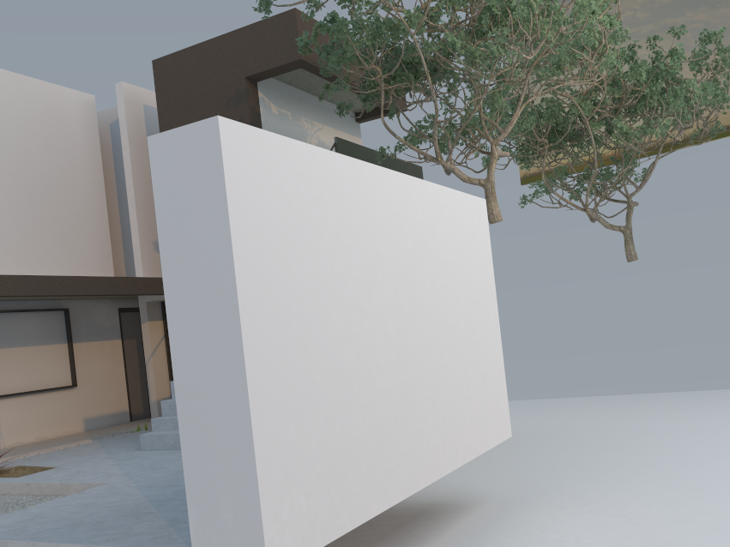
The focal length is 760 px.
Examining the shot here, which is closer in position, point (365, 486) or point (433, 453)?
point (365, 486)

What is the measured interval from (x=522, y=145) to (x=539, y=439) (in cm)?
701

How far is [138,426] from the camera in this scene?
37.0ft

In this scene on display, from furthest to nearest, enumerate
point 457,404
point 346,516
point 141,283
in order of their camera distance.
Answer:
point 141,283
point 457,404
point 346,516

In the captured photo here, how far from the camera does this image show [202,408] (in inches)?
154

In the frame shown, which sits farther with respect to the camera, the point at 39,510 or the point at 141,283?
the point at 141,283

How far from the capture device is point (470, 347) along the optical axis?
671 centimetres

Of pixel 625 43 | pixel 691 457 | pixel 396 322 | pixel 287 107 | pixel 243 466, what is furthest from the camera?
pixel 625 43

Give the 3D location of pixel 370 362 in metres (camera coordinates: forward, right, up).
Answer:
(4.99, 0.03, -0.59)

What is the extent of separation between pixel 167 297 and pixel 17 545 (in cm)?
202

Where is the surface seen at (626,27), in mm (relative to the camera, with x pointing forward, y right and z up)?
(20317, 6721, 6316)

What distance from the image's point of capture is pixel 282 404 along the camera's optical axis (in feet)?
13.2

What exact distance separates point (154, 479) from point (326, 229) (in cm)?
307

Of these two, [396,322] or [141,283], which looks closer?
[396,322]

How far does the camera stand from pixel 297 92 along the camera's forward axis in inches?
500

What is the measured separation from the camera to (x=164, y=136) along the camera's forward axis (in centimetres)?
405

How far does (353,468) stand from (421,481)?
102 cm

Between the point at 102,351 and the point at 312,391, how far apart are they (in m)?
9.43

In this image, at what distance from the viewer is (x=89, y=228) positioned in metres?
12.9

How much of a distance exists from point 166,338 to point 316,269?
9.06 metres

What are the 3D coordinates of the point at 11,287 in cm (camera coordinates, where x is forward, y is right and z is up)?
(911, -431, -17)

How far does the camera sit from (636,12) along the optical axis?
20.1m

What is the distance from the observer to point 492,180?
31.4 feet
